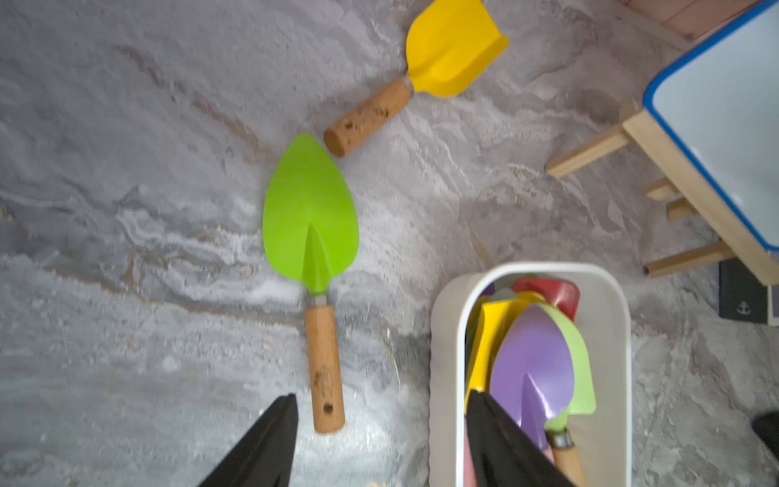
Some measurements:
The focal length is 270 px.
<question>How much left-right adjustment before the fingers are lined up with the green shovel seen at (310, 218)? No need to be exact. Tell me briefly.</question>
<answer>Something like 54mm left.</answer>
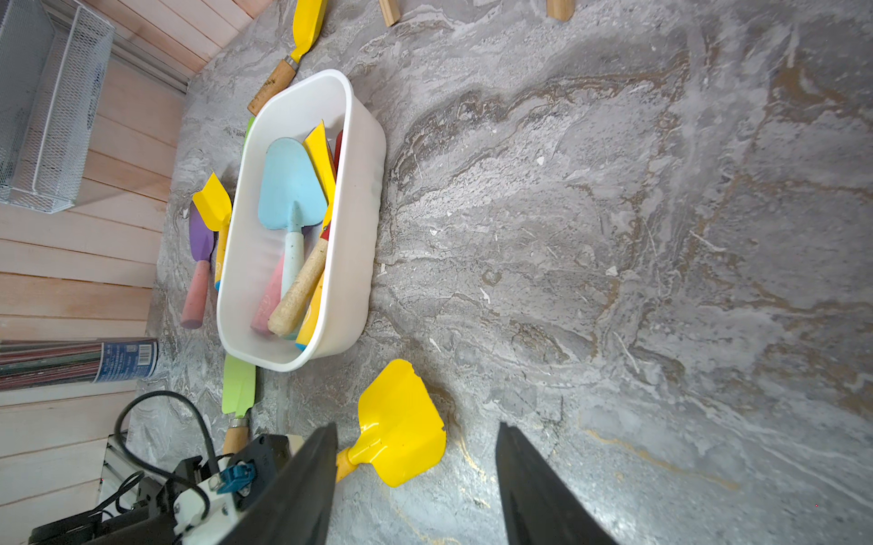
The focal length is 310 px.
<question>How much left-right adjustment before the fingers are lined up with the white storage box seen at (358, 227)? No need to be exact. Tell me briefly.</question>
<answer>Something like 53mm left.</answer>
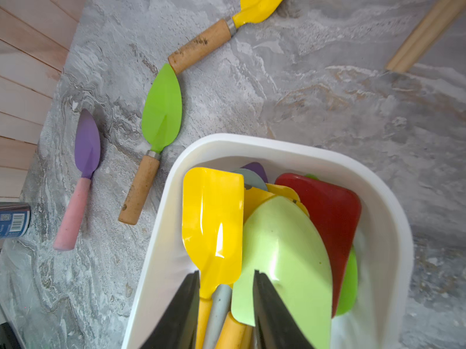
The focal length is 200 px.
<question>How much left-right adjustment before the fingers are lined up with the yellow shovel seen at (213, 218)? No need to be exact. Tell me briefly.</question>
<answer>Something like 13mm left.</answer>
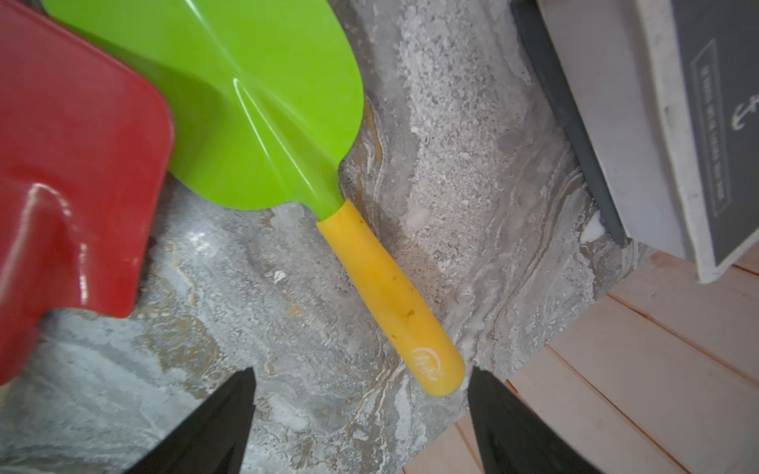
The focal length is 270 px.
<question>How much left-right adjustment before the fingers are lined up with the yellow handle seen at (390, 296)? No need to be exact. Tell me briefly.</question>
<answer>Something like 10mm right.</answer>
